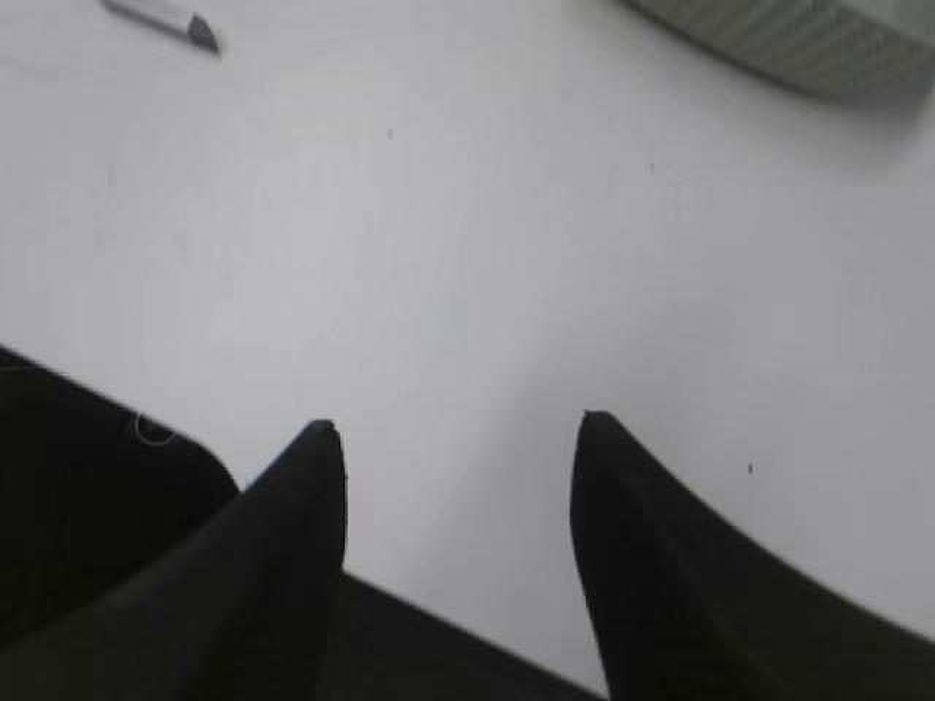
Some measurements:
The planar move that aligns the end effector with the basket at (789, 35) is 14 cm to the right and 6 cm up.
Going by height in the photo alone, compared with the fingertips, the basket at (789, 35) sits higher.
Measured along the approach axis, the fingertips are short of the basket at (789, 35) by 22 cm.
